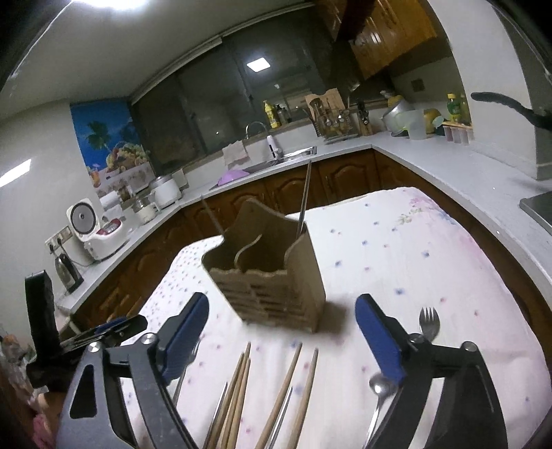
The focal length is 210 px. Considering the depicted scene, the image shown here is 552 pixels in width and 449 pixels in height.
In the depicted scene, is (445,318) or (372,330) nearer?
(372,330)

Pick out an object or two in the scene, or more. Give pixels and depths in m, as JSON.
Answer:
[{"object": "wooden utensil holder", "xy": [273, 276], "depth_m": 0.242}]

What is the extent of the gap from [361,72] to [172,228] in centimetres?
199.4

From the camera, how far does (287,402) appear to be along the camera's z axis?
19.7cm

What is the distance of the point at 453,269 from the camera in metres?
0.254

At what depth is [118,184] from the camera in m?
1.585

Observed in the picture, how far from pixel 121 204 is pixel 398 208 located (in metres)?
1.998

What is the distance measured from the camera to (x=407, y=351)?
6.2 cm

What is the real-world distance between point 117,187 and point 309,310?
2150 mm

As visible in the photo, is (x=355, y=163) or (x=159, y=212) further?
(x=159, y=212)

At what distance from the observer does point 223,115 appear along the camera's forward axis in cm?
177.6

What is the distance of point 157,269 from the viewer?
1.197 m

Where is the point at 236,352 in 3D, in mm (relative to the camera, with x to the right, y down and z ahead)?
(-67, 176, 288)

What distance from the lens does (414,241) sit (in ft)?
1.147

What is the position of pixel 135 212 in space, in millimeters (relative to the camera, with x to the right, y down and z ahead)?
(-1156, -198, 1404)

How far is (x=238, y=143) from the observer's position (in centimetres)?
171.3

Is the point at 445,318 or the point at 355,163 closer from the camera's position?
the point at 445,318

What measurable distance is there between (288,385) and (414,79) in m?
1.798
